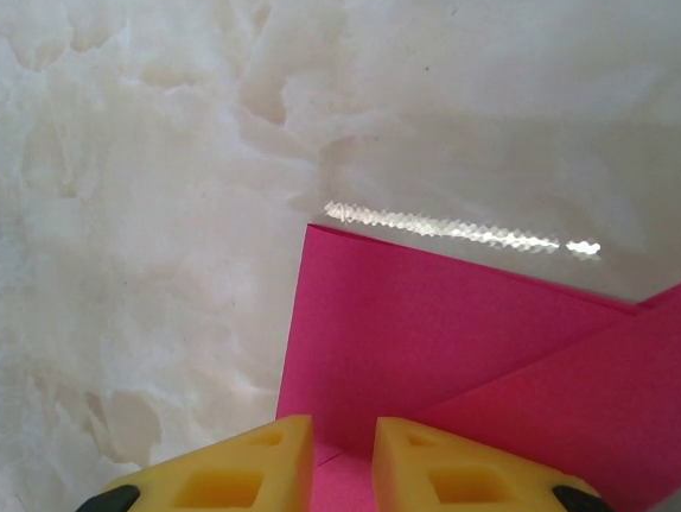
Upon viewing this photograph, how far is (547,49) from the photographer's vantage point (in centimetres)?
7.1

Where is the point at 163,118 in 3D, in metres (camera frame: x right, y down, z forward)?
(-0.046, -0.035, 0.121)

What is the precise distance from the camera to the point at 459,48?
0.078 m

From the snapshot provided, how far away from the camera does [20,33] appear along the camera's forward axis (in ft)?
0.509

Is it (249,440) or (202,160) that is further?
(202,160)

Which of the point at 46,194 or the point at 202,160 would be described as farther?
the point at 46,194

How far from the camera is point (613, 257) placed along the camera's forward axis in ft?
0.226

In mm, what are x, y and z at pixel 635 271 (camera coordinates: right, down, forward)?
(43, 2, 68)

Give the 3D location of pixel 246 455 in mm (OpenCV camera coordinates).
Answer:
(-15, 31, 72)

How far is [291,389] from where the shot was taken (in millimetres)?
104

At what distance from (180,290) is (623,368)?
0.101 meters

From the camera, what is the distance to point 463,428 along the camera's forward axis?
82 millimetres

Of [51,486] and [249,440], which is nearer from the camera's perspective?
[249,440]

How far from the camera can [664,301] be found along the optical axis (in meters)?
0.066

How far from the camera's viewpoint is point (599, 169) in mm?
69

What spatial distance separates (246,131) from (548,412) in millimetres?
83

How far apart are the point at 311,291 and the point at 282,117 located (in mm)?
38

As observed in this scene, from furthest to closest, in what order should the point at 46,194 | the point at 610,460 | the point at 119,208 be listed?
1. the point at 46,194
2. the point at 119,208
3. the point at 610,460

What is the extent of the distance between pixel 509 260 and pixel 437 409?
3.0 cm

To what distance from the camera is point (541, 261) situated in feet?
0.244

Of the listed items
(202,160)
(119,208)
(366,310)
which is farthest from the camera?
(119,208)

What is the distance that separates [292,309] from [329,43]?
55mm
